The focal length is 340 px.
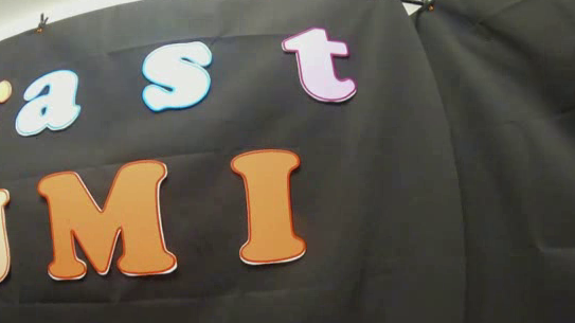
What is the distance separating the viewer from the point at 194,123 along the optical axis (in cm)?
90.7

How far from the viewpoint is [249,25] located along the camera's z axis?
102.5 centimetres

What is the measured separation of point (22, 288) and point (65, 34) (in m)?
0.979

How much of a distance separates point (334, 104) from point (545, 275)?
32.89 inches

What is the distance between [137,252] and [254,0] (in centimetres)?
99.9

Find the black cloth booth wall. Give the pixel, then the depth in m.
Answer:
[533, 220], 0.770 m

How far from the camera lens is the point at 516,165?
0.840 m

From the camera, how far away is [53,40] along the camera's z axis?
923 mm

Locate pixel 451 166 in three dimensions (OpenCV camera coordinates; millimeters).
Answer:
(517, -6, 997)

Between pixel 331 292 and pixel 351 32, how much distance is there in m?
0.955

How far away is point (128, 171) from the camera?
0.845 metres

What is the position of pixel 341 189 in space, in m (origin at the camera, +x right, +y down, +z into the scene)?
(0.147, 0.083, 0.925)

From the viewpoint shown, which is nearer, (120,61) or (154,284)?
(154,284)

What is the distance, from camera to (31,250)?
739mm

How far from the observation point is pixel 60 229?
2.526 ft

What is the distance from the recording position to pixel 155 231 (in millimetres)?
815

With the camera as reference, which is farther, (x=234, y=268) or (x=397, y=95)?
(x=397, y=95)
